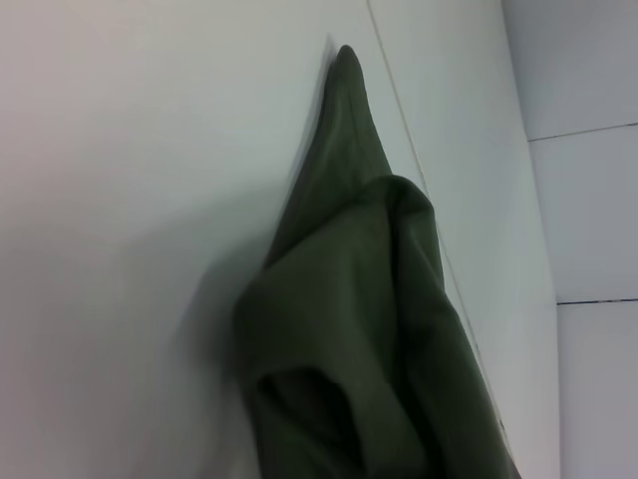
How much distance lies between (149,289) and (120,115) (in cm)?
4.3

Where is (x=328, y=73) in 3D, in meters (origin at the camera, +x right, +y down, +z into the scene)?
(0.007, -0.075, 0.269)

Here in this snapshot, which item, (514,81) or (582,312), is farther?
(582,312)

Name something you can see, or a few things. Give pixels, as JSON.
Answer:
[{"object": "shirt", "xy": [370, 329]}]

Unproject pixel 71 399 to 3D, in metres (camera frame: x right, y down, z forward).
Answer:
(-0.050, 0.032, 0.126)

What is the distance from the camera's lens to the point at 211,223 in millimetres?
177

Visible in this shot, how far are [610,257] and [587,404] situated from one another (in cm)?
26.5

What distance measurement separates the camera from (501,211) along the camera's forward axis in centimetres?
68.4

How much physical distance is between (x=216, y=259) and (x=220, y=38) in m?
0.070

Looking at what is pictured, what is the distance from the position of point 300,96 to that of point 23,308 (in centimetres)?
15.0

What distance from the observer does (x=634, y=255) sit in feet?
3.582

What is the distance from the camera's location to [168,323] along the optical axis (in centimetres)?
15.6

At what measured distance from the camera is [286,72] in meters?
0.231

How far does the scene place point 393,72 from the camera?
0.355 metres

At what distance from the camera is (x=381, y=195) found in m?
0.262

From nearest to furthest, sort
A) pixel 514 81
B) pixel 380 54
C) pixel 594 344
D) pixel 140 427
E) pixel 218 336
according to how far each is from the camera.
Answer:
pixel 140 427, pixel 218 336, pixel 380 54, pixel 514 81, pixel 594 344

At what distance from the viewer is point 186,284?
16.4cm

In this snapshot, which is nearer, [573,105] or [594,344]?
[573,105]
